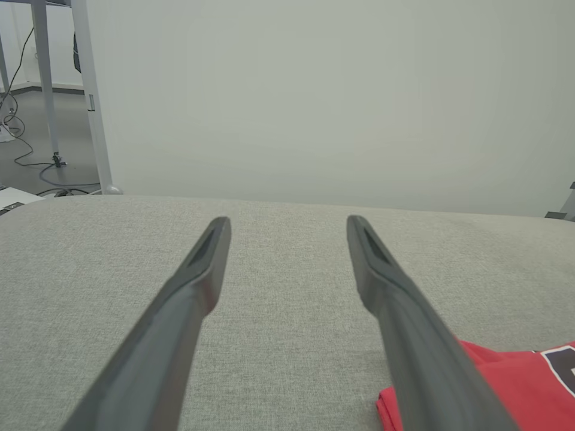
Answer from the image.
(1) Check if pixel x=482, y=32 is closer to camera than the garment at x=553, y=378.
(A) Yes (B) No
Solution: (B)
